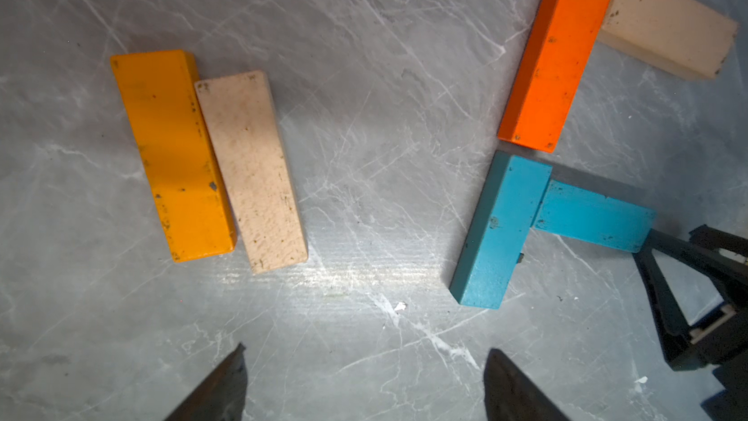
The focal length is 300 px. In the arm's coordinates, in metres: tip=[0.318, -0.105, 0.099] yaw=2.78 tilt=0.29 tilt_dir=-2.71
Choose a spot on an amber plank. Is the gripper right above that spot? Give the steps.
Amber plank: at (171, 153)
Where the gripper would land: (338, 248)
Offset right in the image ~ -0.073 m
Offset up in the image ~ 0.056 m
Image right, in the arm's axes = (cos(yaw), sin(yaw)) = (cos(2.78), sin(2.78)) = (-0.935, 0.354)
Image up, in the arm's axes = (-sin(yaw), cos(yaw)) = (-0.354, -0.935)
Move = offset right * image right + offset up * image up = -0.073 * (-0.935, 0.354) + 0.056 * (-0.354, -0.935) = (0.048, -0.078) m
Goal = tip + move = (0.318, -0.105) + (0.048, -0.078) = (0.366, -0.183) m
Distance to move = sqrt(0.048**2 + (-0.078)**2) = 0.092 m
Lined up (within 0.02 m)? 0.092 >= 0.02, so no
